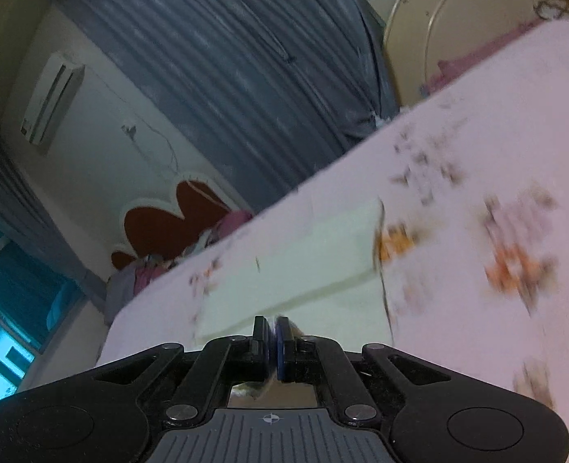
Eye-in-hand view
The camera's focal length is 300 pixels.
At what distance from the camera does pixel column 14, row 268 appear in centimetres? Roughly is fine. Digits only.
224
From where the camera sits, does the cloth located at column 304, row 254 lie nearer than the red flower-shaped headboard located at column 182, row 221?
yes
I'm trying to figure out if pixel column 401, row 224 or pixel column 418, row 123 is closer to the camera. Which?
pixel column 401, row 224
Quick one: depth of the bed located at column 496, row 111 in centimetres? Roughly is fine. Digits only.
41
